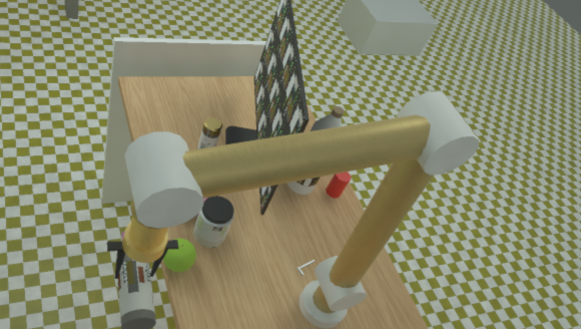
Along the viewing direction, how far away is the cylinder at 338,185 in feet? Leave out the unit. -> 5.1
Depth to the jar at 213,222, please. Give it in feet. Leave out the unit. -> 4.1
What distance separates pixel 449,161 from the camera in feet? Leave out the unit. -> 2.7
Kindly provide the distance between the monitor at 276,88 and pixel 128,61. Give it in feet. Leave out the unit. -> 2.0
